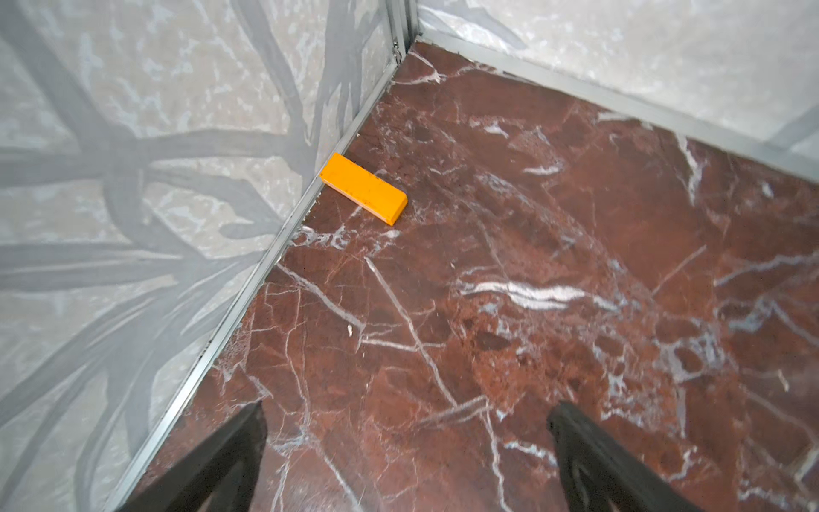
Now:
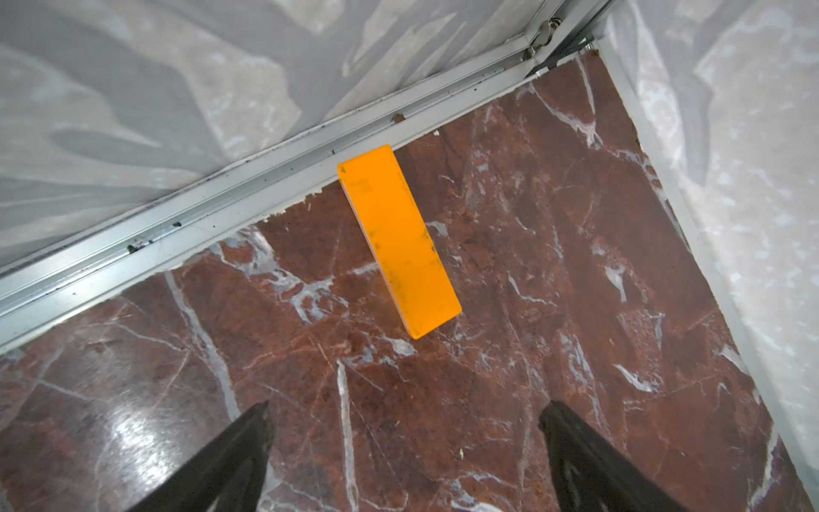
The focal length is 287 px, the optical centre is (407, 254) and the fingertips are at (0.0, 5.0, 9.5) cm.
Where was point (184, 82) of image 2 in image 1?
[250, 184]
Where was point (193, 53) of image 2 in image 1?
[248, 169]
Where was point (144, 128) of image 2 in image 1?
[245, 214]
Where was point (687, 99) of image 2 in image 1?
[480, 19]
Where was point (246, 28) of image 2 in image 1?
[260, 148]
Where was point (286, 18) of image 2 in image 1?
[271, 134]
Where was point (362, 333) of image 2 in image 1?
[369, 239]
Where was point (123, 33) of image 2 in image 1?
[227, 173]
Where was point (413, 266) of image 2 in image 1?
[372, 191]
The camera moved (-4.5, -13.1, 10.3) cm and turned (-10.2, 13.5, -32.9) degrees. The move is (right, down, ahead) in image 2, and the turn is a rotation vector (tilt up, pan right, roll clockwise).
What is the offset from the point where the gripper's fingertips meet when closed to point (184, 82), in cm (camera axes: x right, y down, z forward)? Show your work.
In image 1: (250, 184)
Lens distortion: small
Corrected for the turn = (250, 184) rotated by (10.2, -13.5, 32.9) degrees = (232, -7)
Shift in y = -7 − 82 = -89 px
Pixels from centre = -7 − 254 = -261 px
Depth = (focal length × move down − pixels from centre × move ahead) / shift = (287 × (-13.1) − (-261) × 10.3) / (-89) = (-3759.7 − (-2688.3)) / (-89) = -1071.4 / (-89) = 12.0 cm
Right of the camera ≈ -9.4 cm
Down from the camera ≈ -6.8 cm
From the fingertips = (right, down, depth) − fingertips = (-9.4, -6.8, 12.0) − (0.0, 5.0, 9.5) = (-9.4, -11.8, 2.5) cm
Would closing now pinch that exact spot? no
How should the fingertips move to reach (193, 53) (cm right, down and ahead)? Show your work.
In image 1: (248, 169)
Lens distortion: small
Corrected for the turn = (248, 169) rotated by (10.2, -13.5, 32.9) degrees = (239, -26)
Shift in y = -26 − 53 = -79 px
Pixels from centre = -26 − 254 = -280 px
Depth = (focal length × move down − pixels from centre × move ahead) / shift = (287 × (-13.1) − (-280) × 10.3) / (-79) = (-3759.7 − (-2884)) / (-79) = -875.7 / (-79) = 11.1 cm
Right of the camera ≈ -8.3 cm
Down from the camera ≈ -7.3 cm
From the fingertips = (right, down, depth) − fingertips = (-8.3, -7.3, 11.1) − (0.0, 5.0, 9.5) = (-8.3, -12.3, 1.6) cm
Would closing now pinch that exact spot? no
